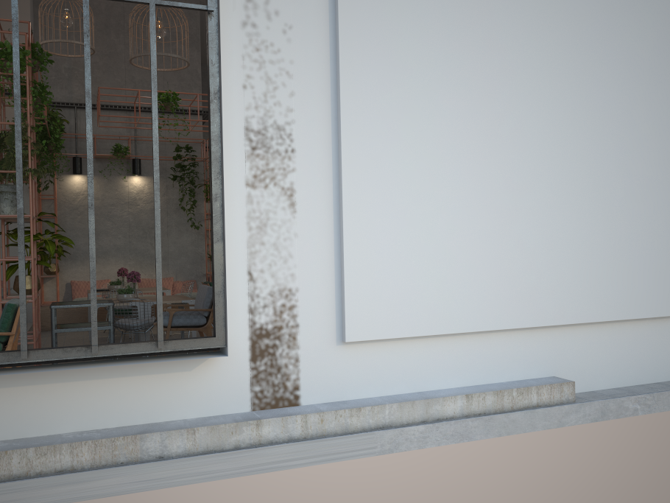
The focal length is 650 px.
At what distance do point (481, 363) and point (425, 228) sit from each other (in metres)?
1.42

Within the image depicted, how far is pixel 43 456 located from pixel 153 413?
32.7 inches

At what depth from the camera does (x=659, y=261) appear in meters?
6.90

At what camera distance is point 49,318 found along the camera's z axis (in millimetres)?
13121

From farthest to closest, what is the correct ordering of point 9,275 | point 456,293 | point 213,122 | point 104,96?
point 104,96
point 9,275
point 456,293
point 213,122

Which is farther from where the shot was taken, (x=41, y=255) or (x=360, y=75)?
(x=41, y=255)

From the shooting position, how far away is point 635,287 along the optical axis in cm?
678

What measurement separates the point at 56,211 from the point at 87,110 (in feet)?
32.3

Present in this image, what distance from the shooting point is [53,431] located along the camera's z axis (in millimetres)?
4832

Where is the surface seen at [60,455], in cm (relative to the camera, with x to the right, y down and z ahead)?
(-192, 143, 458)

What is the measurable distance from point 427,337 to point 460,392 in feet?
1.87

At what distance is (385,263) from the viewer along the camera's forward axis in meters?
5.73

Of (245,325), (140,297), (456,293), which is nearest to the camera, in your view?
(245,325)

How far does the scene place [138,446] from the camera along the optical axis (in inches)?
188

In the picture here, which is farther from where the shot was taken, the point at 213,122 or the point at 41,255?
the point at 41,255

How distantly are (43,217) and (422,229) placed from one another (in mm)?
10621

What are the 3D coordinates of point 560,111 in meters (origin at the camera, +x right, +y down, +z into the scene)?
(2.23, -1.38, 6.43)

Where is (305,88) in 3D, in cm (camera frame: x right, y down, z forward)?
(-25, -138, 555)

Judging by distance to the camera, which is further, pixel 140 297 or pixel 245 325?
pixel 140 297

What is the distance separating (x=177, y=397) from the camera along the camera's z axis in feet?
16.9

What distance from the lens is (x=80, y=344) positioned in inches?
436

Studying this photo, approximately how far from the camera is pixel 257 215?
5.40 meters

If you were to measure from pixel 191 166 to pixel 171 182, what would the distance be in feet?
2.35
